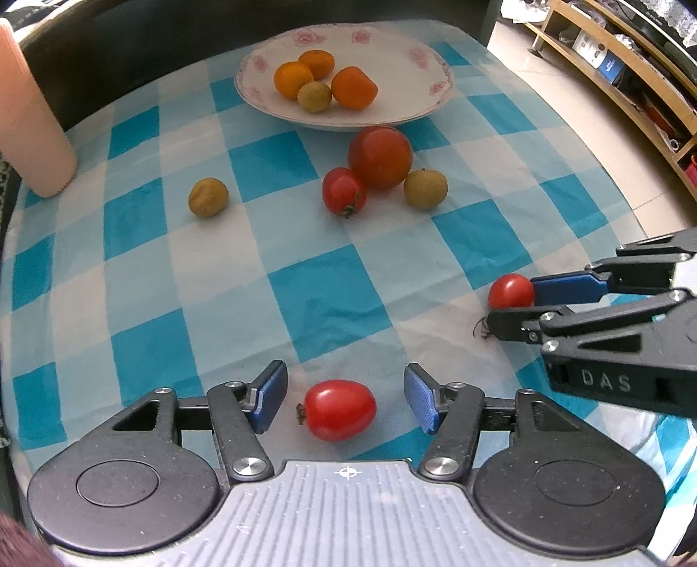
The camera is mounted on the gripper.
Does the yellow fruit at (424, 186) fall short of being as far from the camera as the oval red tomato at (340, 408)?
no

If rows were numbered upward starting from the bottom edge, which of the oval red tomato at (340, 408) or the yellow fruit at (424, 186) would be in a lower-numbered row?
the oval red tomato

